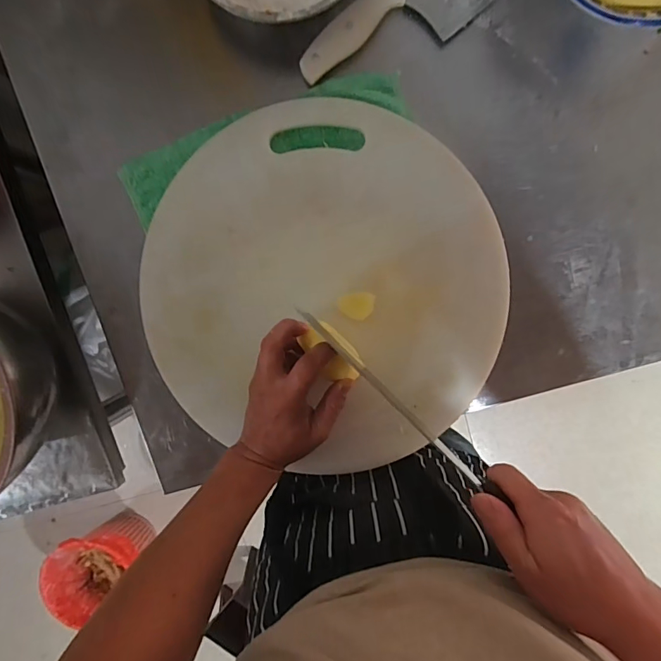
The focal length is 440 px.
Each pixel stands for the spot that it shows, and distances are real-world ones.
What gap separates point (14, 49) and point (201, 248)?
0.266 metres

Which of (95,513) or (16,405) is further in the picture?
(95,513)

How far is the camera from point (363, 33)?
0.434 metres

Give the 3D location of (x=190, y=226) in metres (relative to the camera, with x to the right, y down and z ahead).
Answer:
(-0.138, -0.102, 0.448)

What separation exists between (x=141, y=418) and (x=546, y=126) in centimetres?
52.5

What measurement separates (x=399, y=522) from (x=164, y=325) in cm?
29.6

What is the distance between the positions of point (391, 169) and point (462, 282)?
5.17 inches

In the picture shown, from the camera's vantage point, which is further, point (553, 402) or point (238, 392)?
point (553, 402)

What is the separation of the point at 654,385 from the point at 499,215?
122.5cm

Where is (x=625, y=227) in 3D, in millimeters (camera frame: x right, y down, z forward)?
(301, -104, 452)

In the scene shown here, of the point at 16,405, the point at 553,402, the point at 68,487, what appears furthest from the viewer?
the point at 553,402

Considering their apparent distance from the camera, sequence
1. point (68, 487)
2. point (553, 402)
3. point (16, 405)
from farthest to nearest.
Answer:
point (553, 402) → point (68, 487) → point (16, 405)

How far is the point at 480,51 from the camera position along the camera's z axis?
0.444m

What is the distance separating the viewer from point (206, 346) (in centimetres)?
45.0

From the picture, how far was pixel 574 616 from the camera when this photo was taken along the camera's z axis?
0.271m

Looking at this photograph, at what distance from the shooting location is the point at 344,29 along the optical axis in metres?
0.426

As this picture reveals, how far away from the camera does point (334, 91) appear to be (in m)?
0.449

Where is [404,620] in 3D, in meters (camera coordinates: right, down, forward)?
(0.050, 0.197, 0.288)

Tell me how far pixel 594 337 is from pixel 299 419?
327 mm

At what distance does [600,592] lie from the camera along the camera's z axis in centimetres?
26.4

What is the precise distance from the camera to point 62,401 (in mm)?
570

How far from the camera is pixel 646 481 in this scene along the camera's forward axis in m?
1.375
